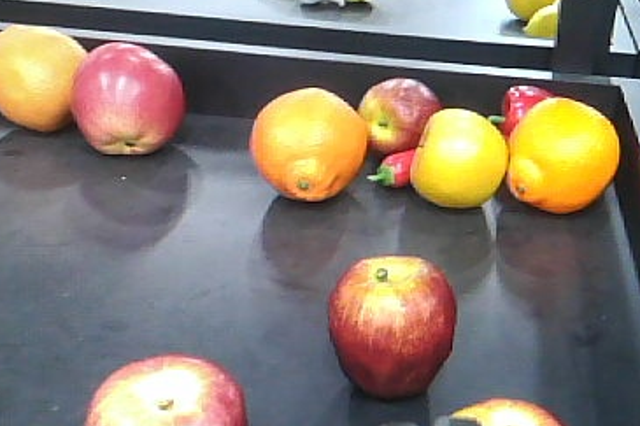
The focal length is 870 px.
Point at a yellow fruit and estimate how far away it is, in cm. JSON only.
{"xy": [460, 156], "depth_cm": 69.6}
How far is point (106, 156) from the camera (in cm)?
79.5
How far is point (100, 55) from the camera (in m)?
0.760
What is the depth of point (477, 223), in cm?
72.6
